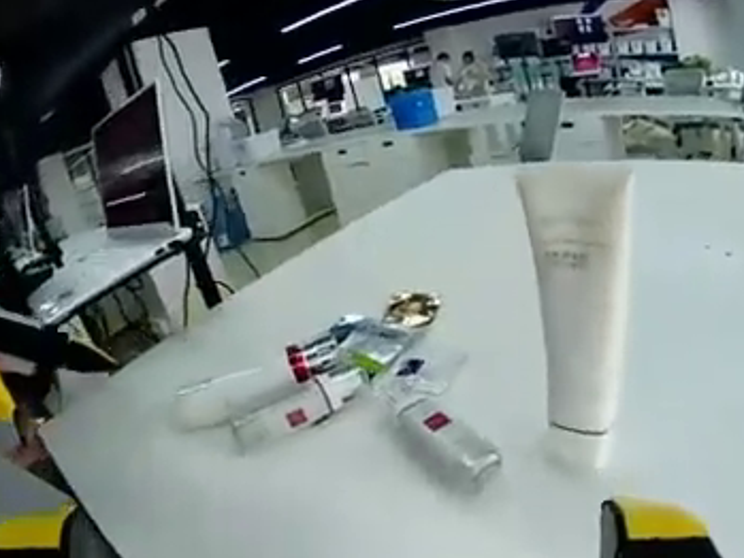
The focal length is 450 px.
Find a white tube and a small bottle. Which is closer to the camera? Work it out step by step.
White tube: at (576, 203), depth ≈ 19.0 cm
Small bottle: at (327, 395), depth ≈ 37.0 cm
Compare the depths: 19.0 < 37.0
Answer: white tube
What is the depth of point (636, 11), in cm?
356.9
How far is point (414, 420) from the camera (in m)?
0.303
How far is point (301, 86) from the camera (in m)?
5.280
